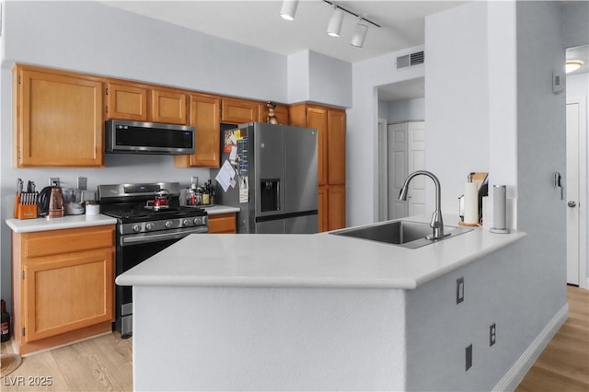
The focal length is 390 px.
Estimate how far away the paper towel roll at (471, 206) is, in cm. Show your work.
Endpoints: (471, 182), (471, 224)
Real span ~ 25.8 cm
Span in the image = 224 - 182 = 42 px
Distance from the camera = focal length * real span / span in the image = 390 * 25.8 / 42 = 239.6 cm
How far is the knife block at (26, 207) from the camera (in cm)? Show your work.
Endpoints: (25, 193), (25, 219)
Real span ~ 19.5 cm
Span in the image = 219 - 193 = 26 px
Distance from the camera = focal length * real span / span in the image = 390 * 19.5 / 26 = 292.5 cm
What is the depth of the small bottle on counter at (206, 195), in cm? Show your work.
Endpoints: (206, 183), (206, 205)
Real span ~ 23.2 cm
Span in the image = 205 - 183 = 22 px
Distance from the camera = focal length * real span / span in the image = 390 * 23.2 / 22 = 411.3 cm
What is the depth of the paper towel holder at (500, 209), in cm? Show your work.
Endpoints: (499, 184), (499, 233)
Real span ~ 27.0 cm
Span in the image = 233 - 184 = 49 px
Distance from the camera = focal length * real span / span in the image = 390 * 27.0 / 49 = 214.9 cm
